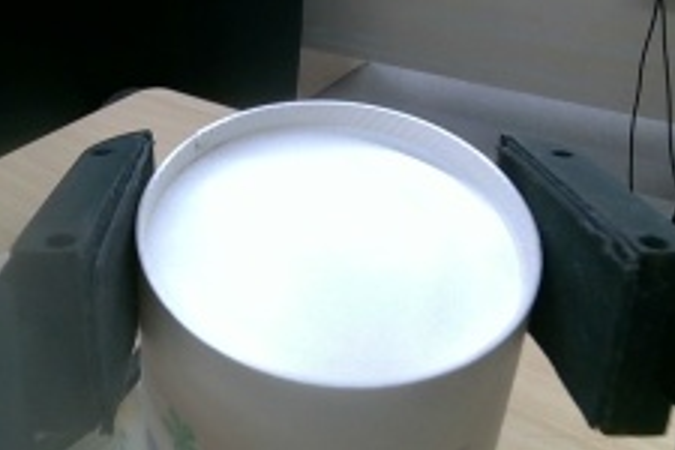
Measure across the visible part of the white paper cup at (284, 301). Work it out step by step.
Actual span ≈ 4.6 cm
Opposite edges: (142, 301), (532, 301)
Span in pixels = 532 - 142 = 390 px
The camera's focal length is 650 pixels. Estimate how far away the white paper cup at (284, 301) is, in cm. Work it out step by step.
Depth = focal length · actual span / span in pixels = 650 · 4.6 / 390 = 7.7 cm
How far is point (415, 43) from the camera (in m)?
1.615
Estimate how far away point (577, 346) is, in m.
0.079
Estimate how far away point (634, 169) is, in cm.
143.4
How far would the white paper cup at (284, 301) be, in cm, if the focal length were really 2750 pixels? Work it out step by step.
Depth = focal length · actual span / span in pixels = 2750 · 4.6 / 390 = 32.4 cm
